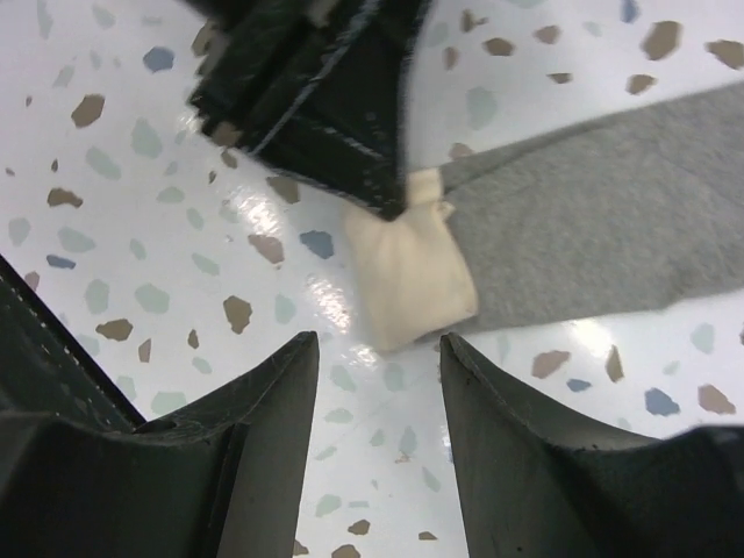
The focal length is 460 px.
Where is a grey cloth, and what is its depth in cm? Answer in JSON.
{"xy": [610, 215], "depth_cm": 21.9}
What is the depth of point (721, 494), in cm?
3.2
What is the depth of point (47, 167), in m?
0.237
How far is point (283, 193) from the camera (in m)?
0.229
